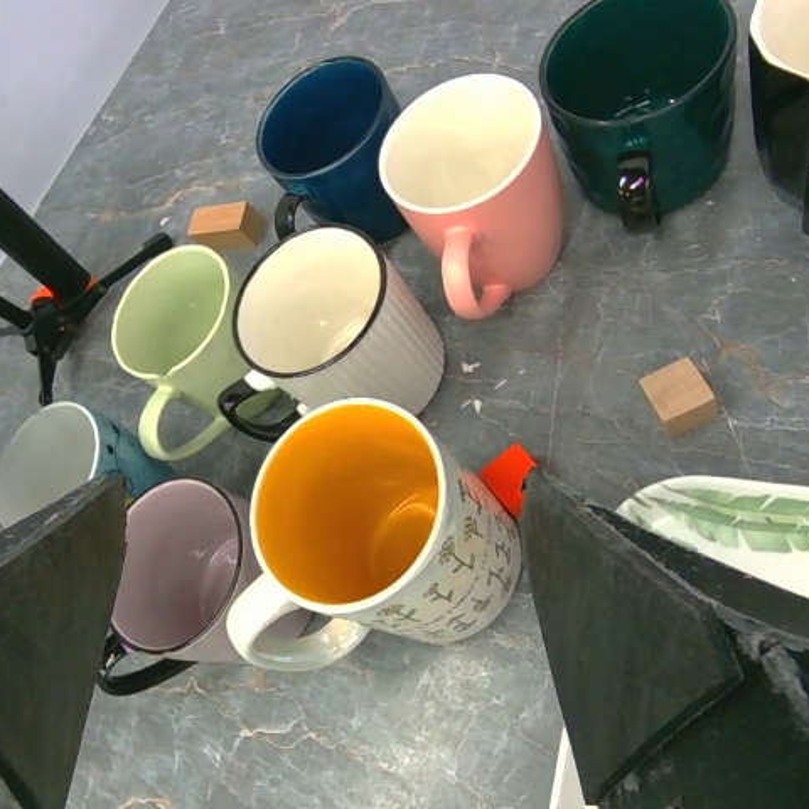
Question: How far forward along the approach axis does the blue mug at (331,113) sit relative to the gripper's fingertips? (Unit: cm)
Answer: 36.5cm in the pointing direction.

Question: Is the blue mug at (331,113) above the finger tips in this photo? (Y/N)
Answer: Y.

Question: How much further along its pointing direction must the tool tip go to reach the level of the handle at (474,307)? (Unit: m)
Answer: Approximately 0.178m.

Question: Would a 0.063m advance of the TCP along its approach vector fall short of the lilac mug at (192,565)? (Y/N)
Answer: Y.

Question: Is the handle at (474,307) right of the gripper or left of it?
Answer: My answer: right.

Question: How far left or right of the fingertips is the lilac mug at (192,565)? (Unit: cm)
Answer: Estimate: 7.7cm to the left.

